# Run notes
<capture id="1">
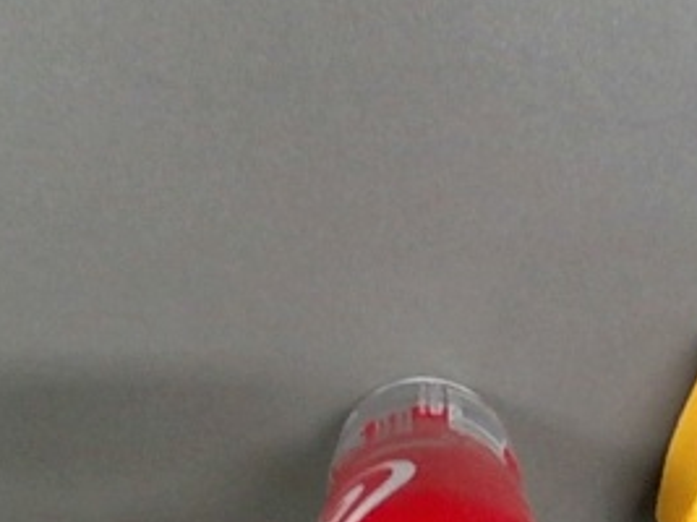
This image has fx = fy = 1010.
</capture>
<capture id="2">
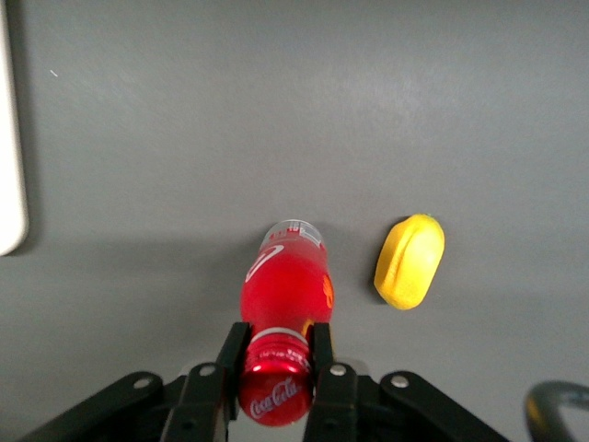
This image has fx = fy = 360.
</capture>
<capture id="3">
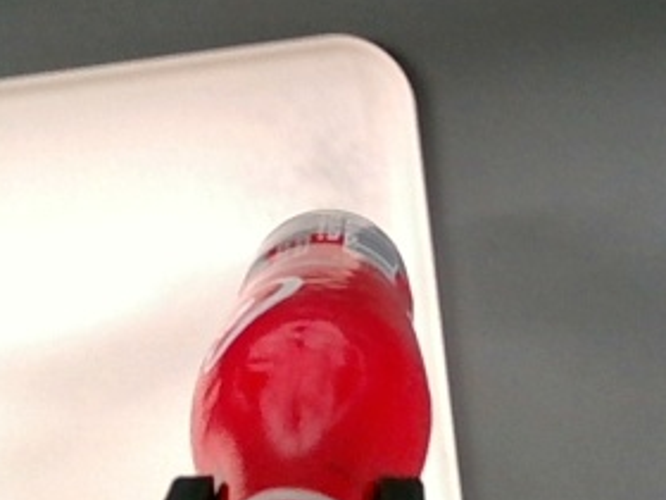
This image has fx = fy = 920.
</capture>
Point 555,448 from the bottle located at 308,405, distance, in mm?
294

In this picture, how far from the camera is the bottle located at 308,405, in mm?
165

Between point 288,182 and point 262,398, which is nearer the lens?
point 262,398

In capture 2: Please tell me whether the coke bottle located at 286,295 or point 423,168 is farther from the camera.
point 423,168

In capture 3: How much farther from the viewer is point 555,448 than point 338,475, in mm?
277

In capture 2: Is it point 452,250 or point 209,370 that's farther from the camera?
point 452,250

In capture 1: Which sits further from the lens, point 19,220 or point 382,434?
point 19,220

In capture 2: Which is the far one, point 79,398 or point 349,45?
point 79,398

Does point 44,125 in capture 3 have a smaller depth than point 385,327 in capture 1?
no

